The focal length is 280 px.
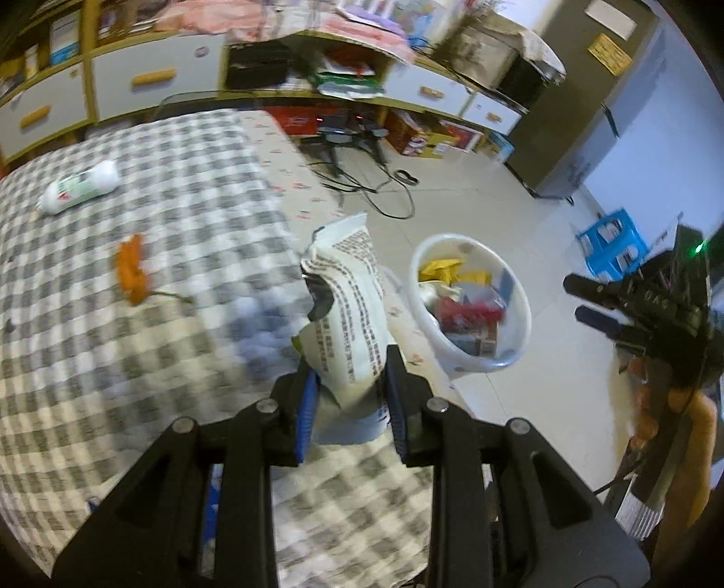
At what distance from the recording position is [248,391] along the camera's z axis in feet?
0.580

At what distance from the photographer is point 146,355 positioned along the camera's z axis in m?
0.161

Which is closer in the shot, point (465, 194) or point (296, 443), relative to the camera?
point (296, 443)

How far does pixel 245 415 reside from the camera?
69 mm

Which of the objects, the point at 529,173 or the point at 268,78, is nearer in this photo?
the point at 268,78

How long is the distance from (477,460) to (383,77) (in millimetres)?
1044

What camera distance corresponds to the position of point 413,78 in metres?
0.794

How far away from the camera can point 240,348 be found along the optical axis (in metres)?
0.191

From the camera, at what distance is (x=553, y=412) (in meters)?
0.642

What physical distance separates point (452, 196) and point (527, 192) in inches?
35.11

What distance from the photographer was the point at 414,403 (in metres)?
0.078

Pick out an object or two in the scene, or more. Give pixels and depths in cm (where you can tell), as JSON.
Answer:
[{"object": "orange scrap", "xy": [130, 272], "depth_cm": 17.2}, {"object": "wrapper", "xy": [349, 312], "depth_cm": 10.1}, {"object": "bin", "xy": [521, 312], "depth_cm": 33.1}, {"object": "white bottle", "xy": [82, 187]}, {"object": "checked tablecloth", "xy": [136, 362], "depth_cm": 15.5}]

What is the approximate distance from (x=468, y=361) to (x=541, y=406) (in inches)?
26.02

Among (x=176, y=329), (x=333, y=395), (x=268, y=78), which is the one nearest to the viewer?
(x=333, y=395)

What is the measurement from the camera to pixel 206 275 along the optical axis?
0.210 meters

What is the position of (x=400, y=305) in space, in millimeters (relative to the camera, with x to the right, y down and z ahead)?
(46, 19, 261)

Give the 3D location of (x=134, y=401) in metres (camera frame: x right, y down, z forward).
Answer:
(-0.154, 0.082, 0.141)

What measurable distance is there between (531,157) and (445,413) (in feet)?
6.106
